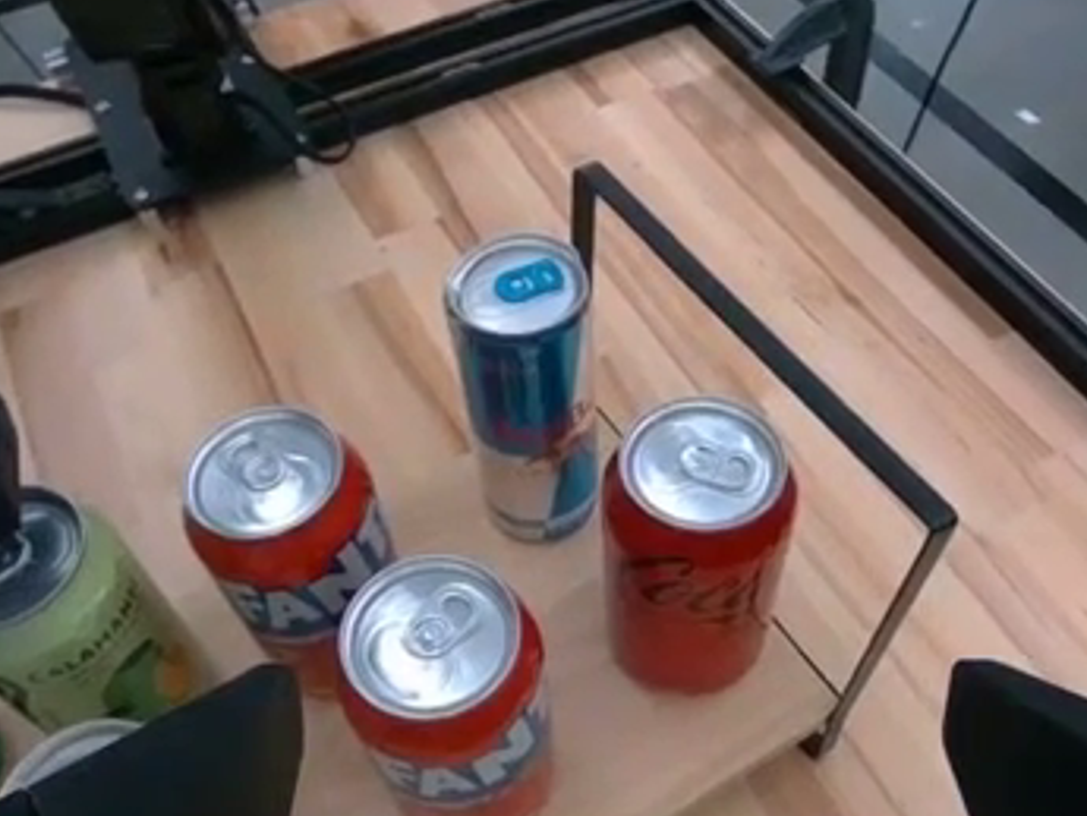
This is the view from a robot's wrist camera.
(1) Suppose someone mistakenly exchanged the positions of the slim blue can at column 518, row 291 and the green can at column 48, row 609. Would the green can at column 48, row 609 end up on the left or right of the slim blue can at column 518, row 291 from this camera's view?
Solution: right
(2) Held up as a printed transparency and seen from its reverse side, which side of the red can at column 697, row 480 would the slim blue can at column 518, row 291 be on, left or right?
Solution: right
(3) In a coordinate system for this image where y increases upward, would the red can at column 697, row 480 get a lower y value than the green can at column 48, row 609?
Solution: no
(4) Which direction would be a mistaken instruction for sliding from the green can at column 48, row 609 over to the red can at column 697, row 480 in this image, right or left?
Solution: left
